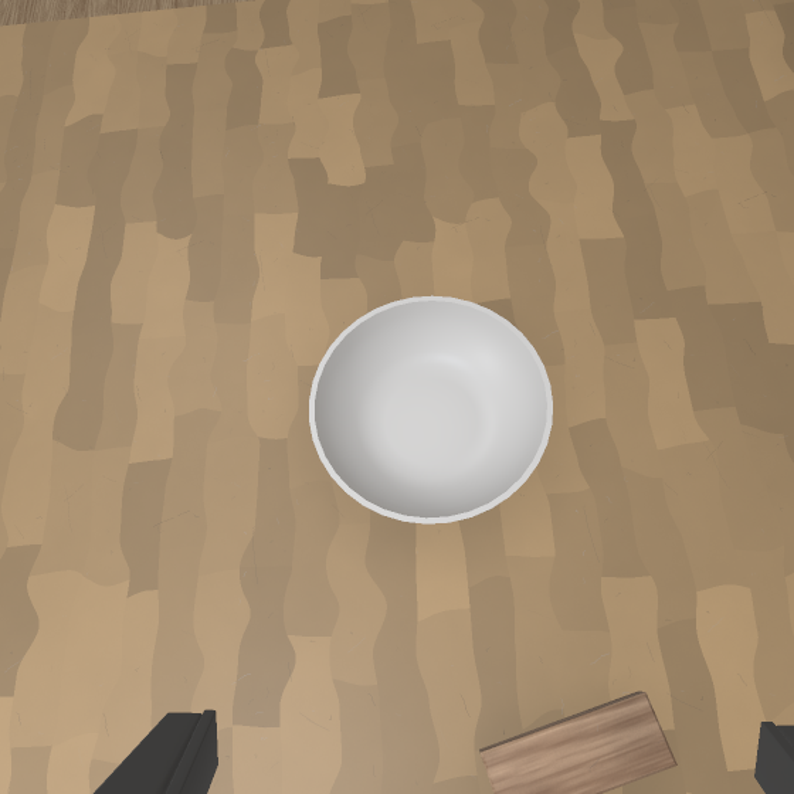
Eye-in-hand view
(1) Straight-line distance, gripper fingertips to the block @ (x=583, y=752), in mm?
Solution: approximately 225 mm
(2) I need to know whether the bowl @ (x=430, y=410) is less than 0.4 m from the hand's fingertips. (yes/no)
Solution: yes
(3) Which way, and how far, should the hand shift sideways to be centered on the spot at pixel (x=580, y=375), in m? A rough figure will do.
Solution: 0.09 m to the right
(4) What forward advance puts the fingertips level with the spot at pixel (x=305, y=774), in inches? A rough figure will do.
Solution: approximately 7 in
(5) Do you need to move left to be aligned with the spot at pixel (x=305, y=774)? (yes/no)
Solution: yes
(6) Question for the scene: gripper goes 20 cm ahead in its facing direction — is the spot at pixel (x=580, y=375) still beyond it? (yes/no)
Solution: yes
